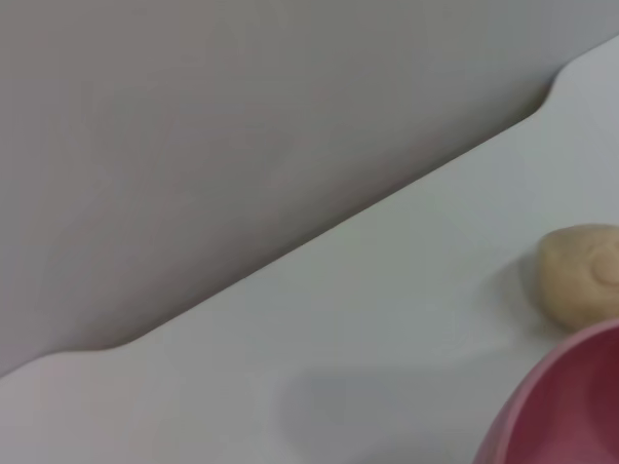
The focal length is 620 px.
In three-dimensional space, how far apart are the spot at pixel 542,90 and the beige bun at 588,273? around 0.216 m
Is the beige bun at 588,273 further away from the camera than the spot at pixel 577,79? no
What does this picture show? It shows a rounded beige object and part of a pink, bowl-like item on a pale surface, with a large grey shape filling the upper left.
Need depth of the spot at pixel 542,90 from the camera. around 0.478 m
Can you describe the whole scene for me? A smooth grey shape with a slanted edge covers the upper left, next to a plain whitish surface. On the right sits a lumpy beige object, partly cut off by the frame. Below it, the curved rim of something pink and hollow pokes into the lower right corner, and soft shadows fall on the surface.
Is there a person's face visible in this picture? No, there is no face in view.
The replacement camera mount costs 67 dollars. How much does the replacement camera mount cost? It costs 67 dollars.
